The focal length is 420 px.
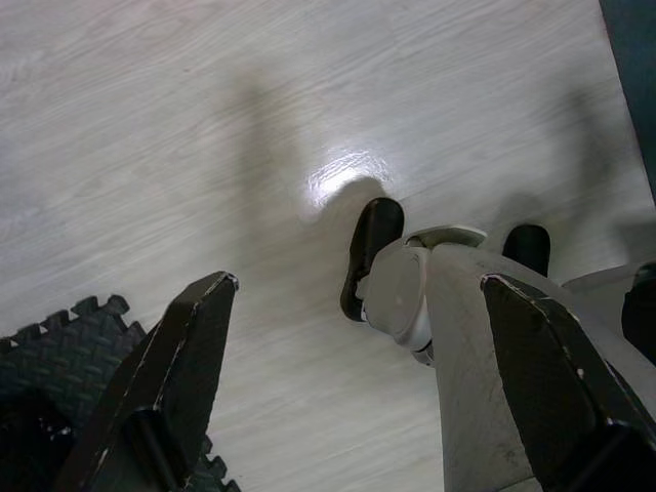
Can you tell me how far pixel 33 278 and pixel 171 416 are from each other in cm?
71.9

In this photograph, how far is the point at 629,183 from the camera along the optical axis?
64.5cm

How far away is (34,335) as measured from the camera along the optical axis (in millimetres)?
652

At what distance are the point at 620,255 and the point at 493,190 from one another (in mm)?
242

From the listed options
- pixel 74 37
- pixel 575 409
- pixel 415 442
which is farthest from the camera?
pixel 415 442

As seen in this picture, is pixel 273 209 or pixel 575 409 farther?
pixel 273 209

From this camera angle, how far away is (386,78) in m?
0.601

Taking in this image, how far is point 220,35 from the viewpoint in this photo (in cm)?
58.2

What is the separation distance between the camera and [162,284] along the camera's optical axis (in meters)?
0.651

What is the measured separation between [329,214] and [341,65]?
0.216 meters

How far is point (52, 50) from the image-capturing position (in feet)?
1.900

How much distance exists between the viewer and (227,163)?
618mm

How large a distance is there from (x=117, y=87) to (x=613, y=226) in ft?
2.556

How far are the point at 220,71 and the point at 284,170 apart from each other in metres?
0.165

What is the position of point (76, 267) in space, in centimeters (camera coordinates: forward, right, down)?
(64.0, -39.6, 4.0)

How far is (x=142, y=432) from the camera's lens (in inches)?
2.59

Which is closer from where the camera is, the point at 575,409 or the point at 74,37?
the point at 575,409

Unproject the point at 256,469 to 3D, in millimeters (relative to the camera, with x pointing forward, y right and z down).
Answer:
(719, -131, 398)

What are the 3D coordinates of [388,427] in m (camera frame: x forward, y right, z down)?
(0.710, 0.097, 0.320)

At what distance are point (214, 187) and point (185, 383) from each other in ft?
1.903

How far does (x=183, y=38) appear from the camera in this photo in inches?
22.90

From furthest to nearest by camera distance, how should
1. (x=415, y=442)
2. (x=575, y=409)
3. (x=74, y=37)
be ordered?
(x=415, y=442) → (x=74, y=37) → (x=575, y=409)

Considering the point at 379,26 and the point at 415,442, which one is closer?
the point at 379,26
